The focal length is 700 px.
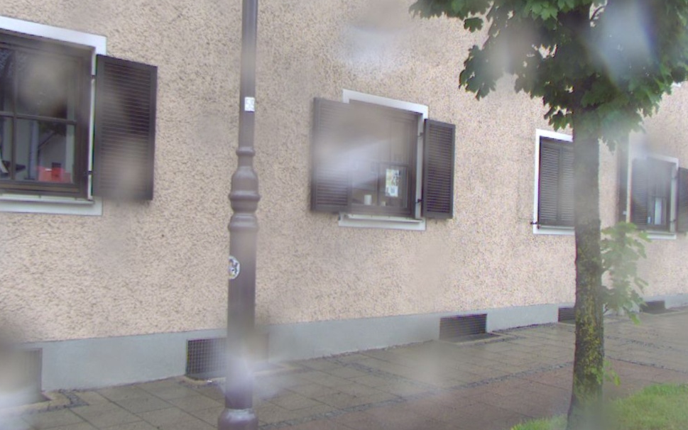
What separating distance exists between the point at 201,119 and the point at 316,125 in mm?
1340

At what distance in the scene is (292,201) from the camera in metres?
7.16

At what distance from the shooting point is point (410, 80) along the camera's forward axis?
27.4 ft

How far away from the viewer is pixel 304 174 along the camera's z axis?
724 centimetres

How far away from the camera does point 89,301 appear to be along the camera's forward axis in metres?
5.67

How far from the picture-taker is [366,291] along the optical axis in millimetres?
7896

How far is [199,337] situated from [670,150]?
388 inches

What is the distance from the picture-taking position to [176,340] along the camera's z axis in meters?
6.20

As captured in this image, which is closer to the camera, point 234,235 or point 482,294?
point 234,235

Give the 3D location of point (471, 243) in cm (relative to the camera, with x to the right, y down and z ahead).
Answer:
(160, 35, 916)

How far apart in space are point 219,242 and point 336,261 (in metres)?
1.51

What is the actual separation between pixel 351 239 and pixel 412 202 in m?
1.12

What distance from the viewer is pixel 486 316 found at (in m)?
9.42

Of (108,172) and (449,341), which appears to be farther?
(449,341)

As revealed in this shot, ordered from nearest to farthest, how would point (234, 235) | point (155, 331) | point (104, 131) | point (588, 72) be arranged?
point (588, 72)
point (104, 131)
point (155, 331)
point (234, 235)

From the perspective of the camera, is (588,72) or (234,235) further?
(234,235)

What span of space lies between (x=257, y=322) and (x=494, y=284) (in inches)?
155

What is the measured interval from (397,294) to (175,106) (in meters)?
3.43

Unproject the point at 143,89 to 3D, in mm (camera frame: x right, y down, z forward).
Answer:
(-1704, -1025, 5905)

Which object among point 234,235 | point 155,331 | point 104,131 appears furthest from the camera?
point 234,235

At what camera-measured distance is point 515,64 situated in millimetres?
4444

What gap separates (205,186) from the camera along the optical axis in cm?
643

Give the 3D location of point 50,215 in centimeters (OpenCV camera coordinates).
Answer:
(-234, 0, 545)
